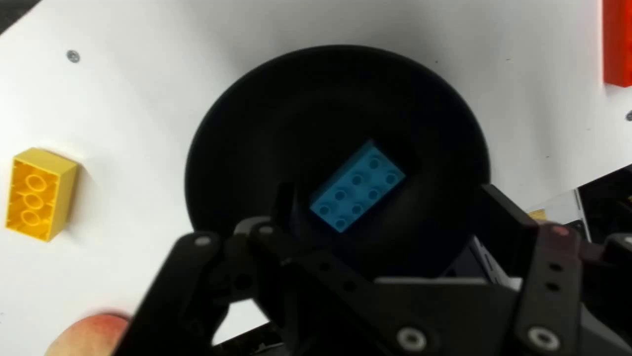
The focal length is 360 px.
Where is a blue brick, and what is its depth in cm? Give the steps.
Pixel: (358, 188)
Edges: (324, 221), (387, 157)
Size in the image = sqrt((387 - 324)^2 + (221 - 157)^2) = 90 px
Real size: about 6.0 cm
Distance from the camera = focal length * real size / size in the image = 360 * 6.0 / 90 = 24.0 cm
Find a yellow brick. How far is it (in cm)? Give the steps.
Pixel: (42, 195)
Edges: (28, 235), (50, 151)
Size in the image = sqrt((50 - 28)^2 + (235 - 151)^2) = 87 px
Real size: about 6.6 cm
Distance from the camera = focal length * real size / size in the image = 360 * 6.6 / 87 = 27.3 cm
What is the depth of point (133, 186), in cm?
27.1
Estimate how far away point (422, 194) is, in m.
0.234
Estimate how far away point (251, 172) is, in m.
0.243
